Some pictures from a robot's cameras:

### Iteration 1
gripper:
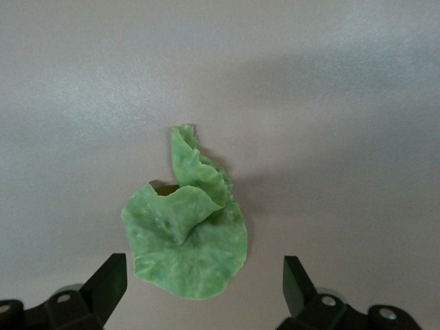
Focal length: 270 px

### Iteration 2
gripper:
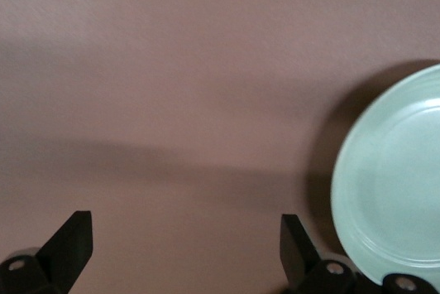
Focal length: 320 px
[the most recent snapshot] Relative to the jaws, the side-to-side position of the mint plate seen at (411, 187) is 18.0cm to the right.
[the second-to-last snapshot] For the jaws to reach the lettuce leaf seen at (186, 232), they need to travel 1.9cm to the left, 0.5cm up and 5.2cm forward.
